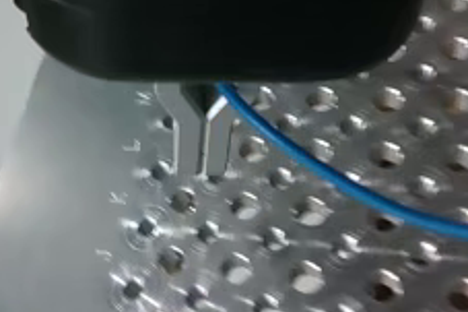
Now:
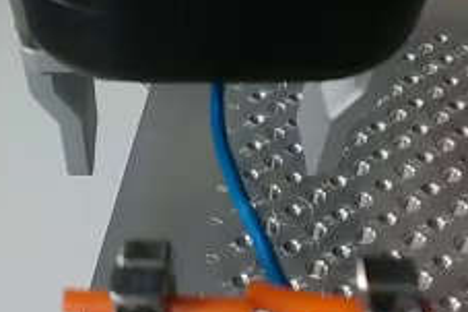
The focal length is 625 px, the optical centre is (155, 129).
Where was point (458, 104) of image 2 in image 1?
out of view
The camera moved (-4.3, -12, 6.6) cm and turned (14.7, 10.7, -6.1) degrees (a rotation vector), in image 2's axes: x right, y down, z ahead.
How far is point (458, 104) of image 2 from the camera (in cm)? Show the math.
Match in image 1: out of view, so can't triangulate
Depth by eye ≈ 32.7 cm
